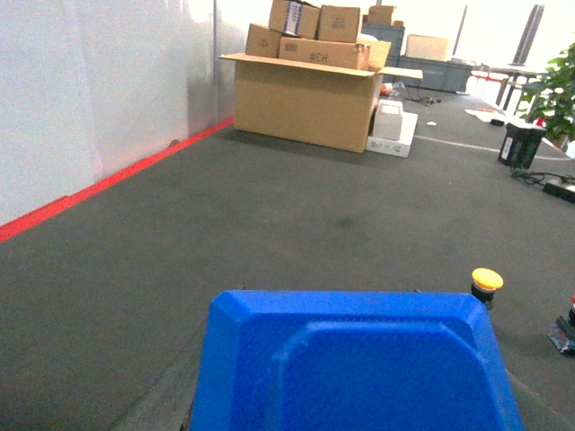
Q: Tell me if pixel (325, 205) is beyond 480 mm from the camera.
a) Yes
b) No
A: a
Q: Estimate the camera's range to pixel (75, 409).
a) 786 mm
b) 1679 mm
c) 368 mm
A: c
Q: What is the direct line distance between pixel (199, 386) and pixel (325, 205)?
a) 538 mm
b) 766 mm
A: b
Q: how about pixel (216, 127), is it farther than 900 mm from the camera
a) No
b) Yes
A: b
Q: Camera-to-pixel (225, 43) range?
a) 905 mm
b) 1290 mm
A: b
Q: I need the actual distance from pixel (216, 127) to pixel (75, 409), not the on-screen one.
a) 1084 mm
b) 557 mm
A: a
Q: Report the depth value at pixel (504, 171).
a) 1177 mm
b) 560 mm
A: a
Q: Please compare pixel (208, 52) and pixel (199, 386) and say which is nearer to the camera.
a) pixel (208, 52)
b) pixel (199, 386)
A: b
